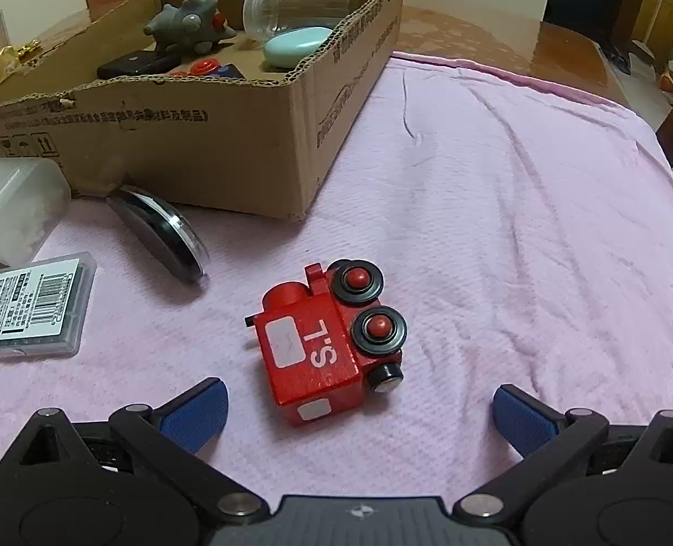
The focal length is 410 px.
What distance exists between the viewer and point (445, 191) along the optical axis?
8.28 inches

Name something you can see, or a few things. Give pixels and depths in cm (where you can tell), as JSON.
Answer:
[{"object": "labelled case", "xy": [28, 309], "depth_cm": 16.2}, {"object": "red toy train", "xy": [328, 342], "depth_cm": 13.2}, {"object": "mint case", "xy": [297, 44], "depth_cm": 26.1}, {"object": "cardboard box", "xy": [198, 116], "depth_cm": 15.3}, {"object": "grey toy", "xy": [187, 23], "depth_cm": 27.5}, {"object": "clear jar", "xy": [291, 6]}]

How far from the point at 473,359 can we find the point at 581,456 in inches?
3.44

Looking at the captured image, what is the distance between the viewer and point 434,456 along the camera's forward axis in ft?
0.432

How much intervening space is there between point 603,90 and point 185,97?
0.380 metres

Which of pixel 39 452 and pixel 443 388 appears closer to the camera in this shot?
pixel 39 452

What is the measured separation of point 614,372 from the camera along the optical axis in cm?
14.3

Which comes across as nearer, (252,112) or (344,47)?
(252,112)

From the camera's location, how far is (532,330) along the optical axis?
0.158m

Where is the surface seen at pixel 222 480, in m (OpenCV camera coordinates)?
(-0.020, 0.036, 0.063)

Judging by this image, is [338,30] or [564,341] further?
[338,30]

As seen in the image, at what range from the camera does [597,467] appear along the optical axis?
7.4 centimetres

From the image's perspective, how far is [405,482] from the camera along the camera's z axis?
0.416 ft

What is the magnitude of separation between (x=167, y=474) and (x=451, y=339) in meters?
0.124

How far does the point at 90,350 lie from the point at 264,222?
10.5cm

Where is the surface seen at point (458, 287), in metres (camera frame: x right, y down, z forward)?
(0.053, 0.006, 0.174)

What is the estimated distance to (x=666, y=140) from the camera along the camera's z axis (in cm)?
34.7

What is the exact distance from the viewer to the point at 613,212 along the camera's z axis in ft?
0.660
